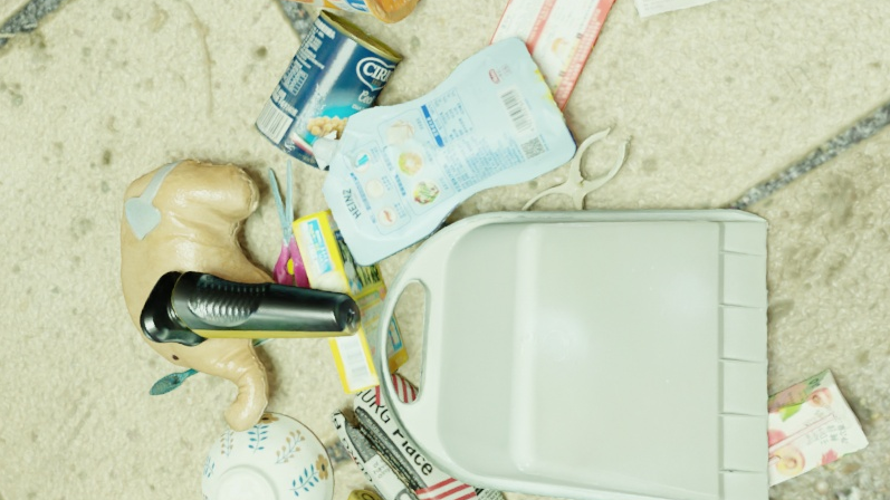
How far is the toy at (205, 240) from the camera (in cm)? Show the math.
Edges: (224, 163), (233, 429)
Actual span ≈ 22.2 cm
Apparent span = sqrt((233 - 224)^2 + (429 - 163)^2) = 266 px
Focal length ≈ 1020 px
Distance = focal length * actual span / apparent span = 1020 * 22.2 / 266 = 85.1 cm
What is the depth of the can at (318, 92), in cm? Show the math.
Edges: (362, 31), (285, 153)
Actual span ≈ 11.6 cm
Apparent span = sqrt((362 - 285)^2 + (153 - 31)^2) = 144 px
Distance = focal length * actual span / apparent span = 1020 * 11.6 / 144 = 82.2 cm
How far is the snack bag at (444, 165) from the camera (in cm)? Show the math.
Edges: (329, 208), (553, 96)
Actual span ≈ 19.0 cm
Apparent span = sqrt((553 - 329)^2 + (208 - 96)^2) = 250 px
Distance = focal length * actual span / apparent span = 1020 * 19.0 / 250 = 77.5 cm
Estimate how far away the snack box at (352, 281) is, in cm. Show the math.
Edges: (321, 210), (378, 383)
Actual span ≈ 14.5 cm
Apparent span = sqrt((378 - 321)^2 + (383 - 210)^2) = 182 px
Distance = focal length * actual span / apparent span = 1020 * 14.5 / 182 = 81.3 cm
